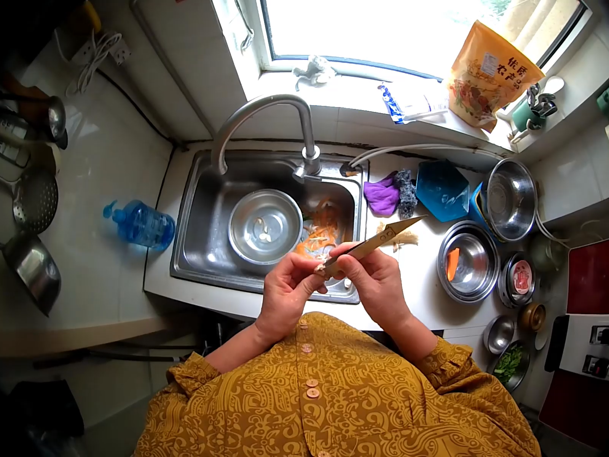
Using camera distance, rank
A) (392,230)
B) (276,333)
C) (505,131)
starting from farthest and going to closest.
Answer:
1. (505,131)
2. (276,333)
3. (392,230)

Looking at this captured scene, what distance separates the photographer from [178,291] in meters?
0.648

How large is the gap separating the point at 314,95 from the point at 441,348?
2.045 feet

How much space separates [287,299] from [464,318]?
655 millimetres

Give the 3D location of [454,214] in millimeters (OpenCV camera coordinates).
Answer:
(473, -44, 627)

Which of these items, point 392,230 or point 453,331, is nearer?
point 392,230

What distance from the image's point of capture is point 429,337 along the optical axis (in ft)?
0.865

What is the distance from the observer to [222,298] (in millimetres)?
641

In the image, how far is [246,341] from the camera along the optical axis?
0.286 meters

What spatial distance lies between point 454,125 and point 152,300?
1.119m

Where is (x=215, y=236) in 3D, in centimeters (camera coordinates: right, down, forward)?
(-33.9, 2.9, 84.5)

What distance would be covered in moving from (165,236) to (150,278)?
162 millimetres

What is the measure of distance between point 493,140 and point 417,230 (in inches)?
15.29

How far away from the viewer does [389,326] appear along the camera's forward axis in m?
0.262

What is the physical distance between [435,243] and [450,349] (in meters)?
0.420

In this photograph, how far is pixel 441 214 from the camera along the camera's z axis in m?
0.605

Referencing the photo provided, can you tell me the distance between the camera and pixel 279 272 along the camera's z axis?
11.99 inches

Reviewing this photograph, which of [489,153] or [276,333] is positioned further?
[489,153]

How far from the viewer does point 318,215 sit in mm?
834

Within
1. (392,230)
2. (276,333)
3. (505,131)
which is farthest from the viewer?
(505,131)

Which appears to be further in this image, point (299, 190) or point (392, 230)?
point (299, 190)

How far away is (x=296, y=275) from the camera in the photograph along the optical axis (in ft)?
1.079

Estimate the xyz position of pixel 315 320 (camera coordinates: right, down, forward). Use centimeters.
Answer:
(2.1, 19.0, 45.7)
